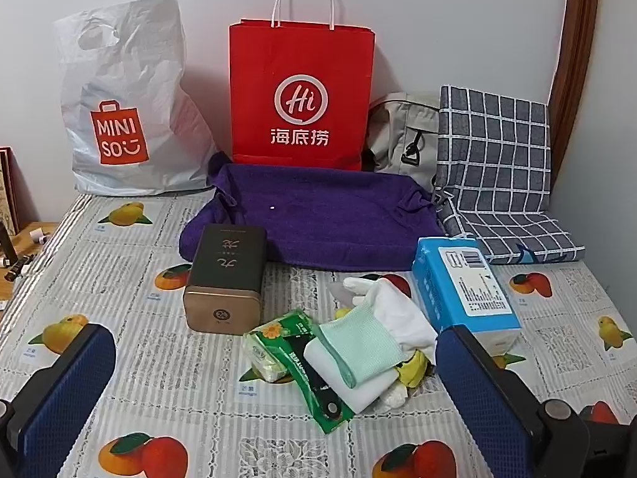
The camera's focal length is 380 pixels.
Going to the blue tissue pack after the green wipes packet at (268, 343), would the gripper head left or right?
right
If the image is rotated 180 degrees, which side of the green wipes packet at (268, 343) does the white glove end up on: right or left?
left
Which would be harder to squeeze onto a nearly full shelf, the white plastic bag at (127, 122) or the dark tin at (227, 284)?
the white plastic bag
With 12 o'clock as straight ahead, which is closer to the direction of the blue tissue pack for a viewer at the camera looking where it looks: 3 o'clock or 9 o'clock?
3 o'clock
